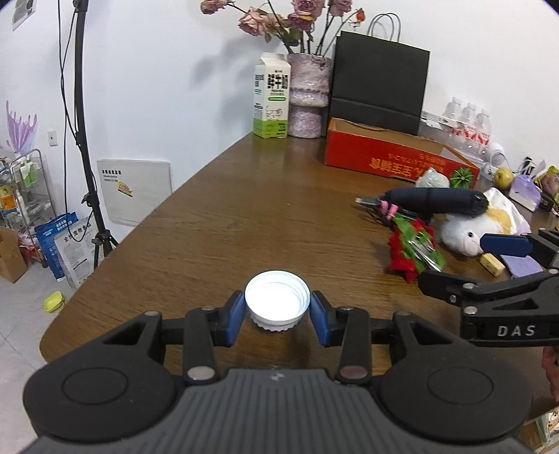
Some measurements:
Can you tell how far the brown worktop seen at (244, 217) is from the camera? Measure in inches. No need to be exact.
I'd say 12 in.
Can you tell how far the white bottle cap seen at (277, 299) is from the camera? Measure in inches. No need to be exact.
I'd say 6 in.
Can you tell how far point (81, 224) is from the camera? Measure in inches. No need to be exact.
I'd say 41 in.
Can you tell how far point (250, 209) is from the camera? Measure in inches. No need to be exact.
I'd say 12 in.
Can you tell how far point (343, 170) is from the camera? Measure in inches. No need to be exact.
I'd say 19 in.
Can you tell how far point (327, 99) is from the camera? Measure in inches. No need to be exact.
I'd say 25 in.
